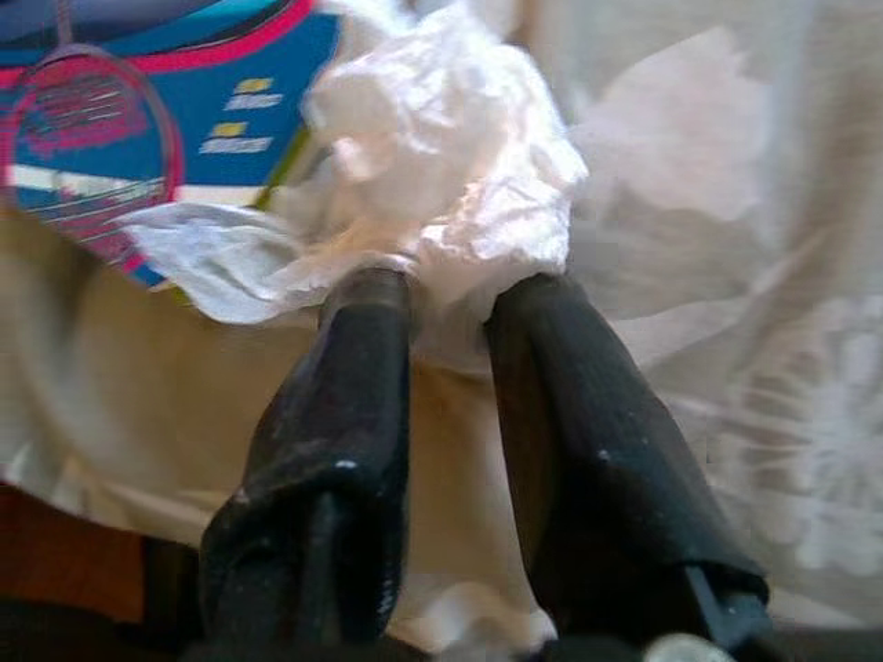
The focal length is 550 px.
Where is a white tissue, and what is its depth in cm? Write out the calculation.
Location: (451, 171)
Edge pixels: (279, 315), (544, 86)
Size in the image = √((544 - 279)² + (315 - 86)²) = 350 px
Real size ≈ 6.7 cm
Depth = focal length × real size / size in the image = 550 × 6.7 / 350 = 10.5 cm
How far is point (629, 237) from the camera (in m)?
0.10
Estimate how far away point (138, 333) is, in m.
0.12
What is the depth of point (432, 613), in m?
0.12
